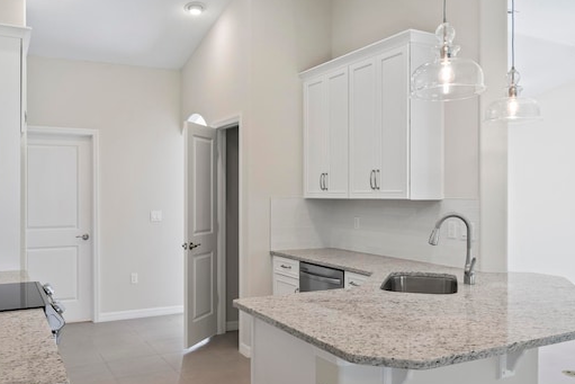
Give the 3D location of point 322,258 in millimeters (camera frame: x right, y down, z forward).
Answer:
(270, 513, 4060)

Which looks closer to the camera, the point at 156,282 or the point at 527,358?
the point at 527,358

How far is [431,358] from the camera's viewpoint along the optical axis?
1590mm

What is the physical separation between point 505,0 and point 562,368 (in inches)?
115

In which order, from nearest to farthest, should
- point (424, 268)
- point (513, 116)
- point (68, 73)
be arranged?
point (513, 116), point (424, 268), point (68, 73)

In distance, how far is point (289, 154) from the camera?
4.62 metres

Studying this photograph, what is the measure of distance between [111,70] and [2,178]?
9.99ft

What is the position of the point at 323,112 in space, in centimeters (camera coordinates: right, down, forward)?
(30, -67, 442)

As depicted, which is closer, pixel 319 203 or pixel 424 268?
pixel 424 268

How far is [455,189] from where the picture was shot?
364 cm

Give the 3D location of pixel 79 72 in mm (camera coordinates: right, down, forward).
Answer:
(-2298, -1317, 5806)

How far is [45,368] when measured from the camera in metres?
1.42

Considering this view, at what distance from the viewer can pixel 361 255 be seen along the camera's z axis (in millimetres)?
4276

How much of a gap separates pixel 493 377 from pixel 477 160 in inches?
67.2

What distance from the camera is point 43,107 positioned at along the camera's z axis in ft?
18.4

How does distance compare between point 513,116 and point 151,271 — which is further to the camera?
point 151,271

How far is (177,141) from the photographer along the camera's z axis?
20.7ft

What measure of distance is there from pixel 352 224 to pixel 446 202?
3.50ft

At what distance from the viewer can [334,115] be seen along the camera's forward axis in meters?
4.30

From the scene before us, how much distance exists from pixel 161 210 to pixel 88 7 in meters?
2.36

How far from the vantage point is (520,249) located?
28.1ft

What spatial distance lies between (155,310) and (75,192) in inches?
64.0

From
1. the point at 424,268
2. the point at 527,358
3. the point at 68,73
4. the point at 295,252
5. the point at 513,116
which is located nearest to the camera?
the point at 527,358
